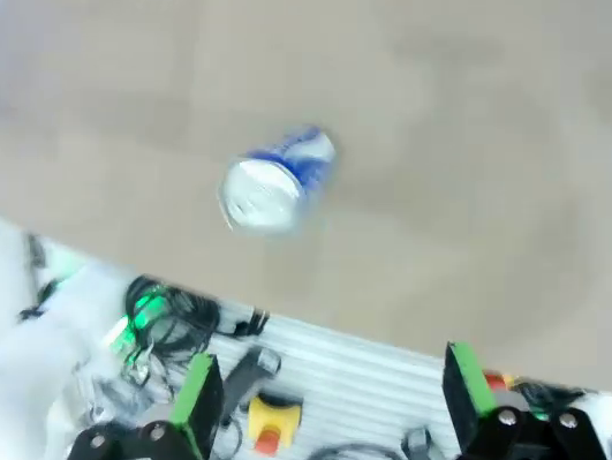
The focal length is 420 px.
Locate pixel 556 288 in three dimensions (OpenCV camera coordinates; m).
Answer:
(0.238, 0.056, 0.346)

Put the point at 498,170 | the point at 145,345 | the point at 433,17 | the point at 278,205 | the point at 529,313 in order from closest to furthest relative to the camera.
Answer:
the point at 278,205, the point at 433,17, the point at 498,170, the point at 529,313, the point at 145,345

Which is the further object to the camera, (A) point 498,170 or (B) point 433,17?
(A) point 498,170

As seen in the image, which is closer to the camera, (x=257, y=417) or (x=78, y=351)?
(x=78, y=351)

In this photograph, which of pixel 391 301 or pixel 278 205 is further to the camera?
pixel 391 301

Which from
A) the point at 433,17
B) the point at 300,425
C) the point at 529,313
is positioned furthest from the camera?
the point at 300,425

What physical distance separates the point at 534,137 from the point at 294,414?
511mm

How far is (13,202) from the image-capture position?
45.6 centimetres

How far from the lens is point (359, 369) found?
582 millimetres

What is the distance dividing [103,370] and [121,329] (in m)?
0.072

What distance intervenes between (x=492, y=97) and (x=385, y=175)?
0.111m

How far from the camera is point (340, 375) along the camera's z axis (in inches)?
23.35

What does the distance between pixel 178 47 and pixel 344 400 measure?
0.537m

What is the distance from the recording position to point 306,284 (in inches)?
15.89

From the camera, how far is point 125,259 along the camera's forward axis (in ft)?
1.458

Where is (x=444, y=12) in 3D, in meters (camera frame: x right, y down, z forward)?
(0.106, -0.167, 0.279)

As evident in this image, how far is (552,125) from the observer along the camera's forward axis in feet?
0.957

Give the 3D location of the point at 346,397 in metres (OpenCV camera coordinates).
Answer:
(0.062, 0.258, 0.609)

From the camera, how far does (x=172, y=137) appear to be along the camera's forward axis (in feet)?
1.215

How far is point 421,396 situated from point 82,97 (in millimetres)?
592

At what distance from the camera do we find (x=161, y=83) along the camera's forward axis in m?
0.351

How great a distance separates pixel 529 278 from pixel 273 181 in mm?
266

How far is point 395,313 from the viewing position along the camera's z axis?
0.396 metres
